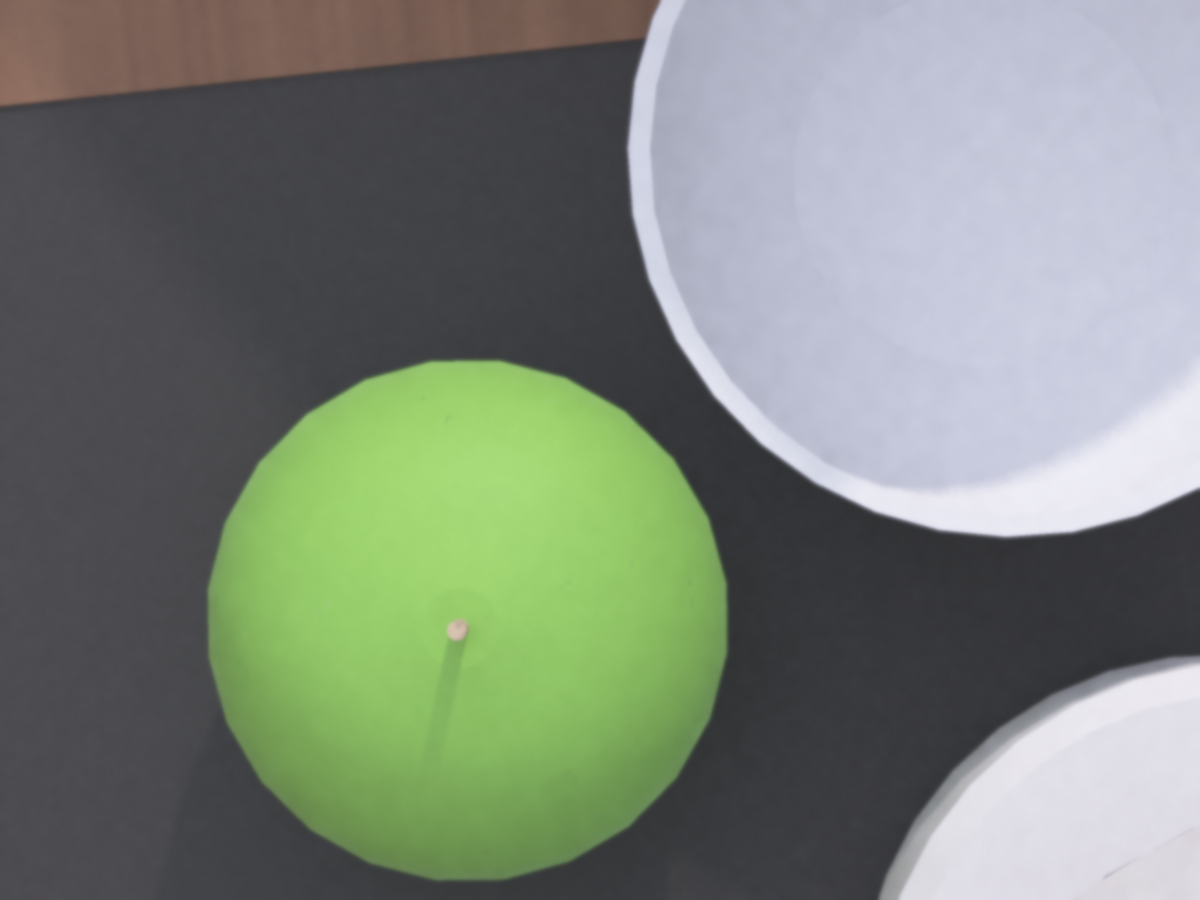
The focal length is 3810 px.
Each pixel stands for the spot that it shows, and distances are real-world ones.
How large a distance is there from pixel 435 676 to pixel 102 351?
9.8 centimetres

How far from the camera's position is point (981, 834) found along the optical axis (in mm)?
544

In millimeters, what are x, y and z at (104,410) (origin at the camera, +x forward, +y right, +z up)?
(580, -75, 6)

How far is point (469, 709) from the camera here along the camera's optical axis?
512 mm

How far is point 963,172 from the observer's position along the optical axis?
575mm

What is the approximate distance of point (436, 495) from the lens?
0.515m

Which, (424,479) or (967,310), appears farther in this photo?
(967,310)

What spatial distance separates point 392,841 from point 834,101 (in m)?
0.134

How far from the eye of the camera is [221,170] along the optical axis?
58.0 cm

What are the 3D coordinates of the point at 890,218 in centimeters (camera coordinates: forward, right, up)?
(57.5, 4.4, 3.5)

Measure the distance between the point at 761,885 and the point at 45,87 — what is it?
163 mm

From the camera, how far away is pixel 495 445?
0.519 meters

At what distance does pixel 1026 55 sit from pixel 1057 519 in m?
0.081

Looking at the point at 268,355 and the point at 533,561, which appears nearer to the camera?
the point at 533,561

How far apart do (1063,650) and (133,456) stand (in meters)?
0.145

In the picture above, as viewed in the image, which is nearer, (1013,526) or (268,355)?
(1013,526)

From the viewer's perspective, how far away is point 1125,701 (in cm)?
54.6

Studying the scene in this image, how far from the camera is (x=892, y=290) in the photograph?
57.5 centimetres

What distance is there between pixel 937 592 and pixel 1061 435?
0.112 ft

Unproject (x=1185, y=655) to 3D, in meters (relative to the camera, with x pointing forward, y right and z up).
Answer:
(0.579, 0.089, -0.031)

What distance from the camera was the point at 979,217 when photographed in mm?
575
